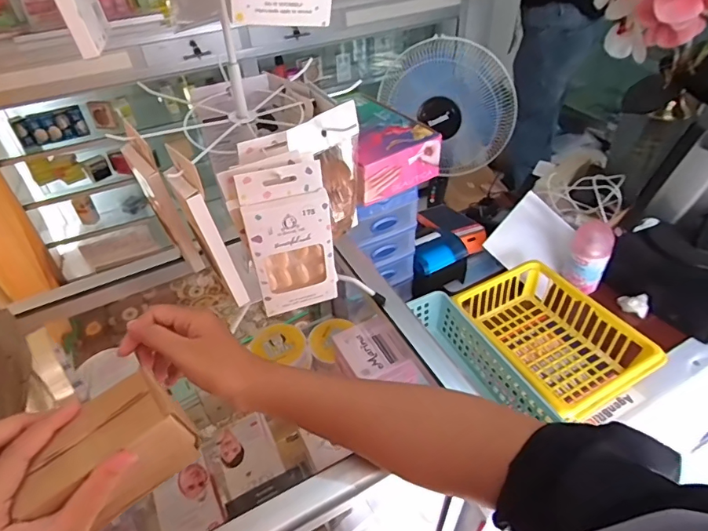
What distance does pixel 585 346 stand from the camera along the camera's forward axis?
0.766 meters

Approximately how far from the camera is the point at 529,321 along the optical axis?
2.691 ft

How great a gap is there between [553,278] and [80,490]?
29.30 inches

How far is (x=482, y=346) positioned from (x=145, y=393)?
51.8 cm

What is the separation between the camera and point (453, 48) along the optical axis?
126.1 centimetres

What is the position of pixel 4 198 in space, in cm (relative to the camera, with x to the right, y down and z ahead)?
(-110.1, -21.3, 141.1)

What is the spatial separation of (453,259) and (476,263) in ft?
0.226

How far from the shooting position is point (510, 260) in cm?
86.1

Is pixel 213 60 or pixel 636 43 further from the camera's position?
pixel 213 60

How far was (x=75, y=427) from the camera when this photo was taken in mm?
298

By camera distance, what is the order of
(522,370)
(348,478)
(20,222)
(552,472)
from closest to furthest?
(552,472) → (348,478) → (522,370) → (20,222)

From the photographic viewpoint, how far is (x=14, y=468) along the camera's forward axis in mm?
276

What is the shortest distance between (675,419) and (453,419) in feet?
5.716

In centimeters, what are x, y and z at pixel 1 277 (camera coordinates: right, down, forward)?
(-103.7, 3.4, 132.5)

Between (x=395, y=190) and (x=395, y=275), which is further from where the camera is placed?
(x=395, y=275)

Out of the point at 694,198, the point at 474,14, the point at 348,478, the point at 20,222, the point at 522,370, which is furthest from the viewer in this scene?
the point at 474,14

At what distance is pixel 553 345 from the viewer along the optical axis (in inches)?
30.53

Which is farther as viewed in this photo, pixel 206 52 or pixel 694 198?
pixel 206 52

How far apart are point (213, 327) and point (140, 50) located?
1.469 meters

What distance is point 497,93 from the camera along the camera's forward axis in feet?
4.124

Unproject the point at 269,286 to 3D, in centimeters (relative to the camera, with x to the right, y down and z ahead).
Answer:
(-7.5, 1.9, 40.6)

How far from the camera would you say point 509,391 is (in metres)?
0.678

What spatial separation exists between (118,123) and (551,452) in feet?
5.793
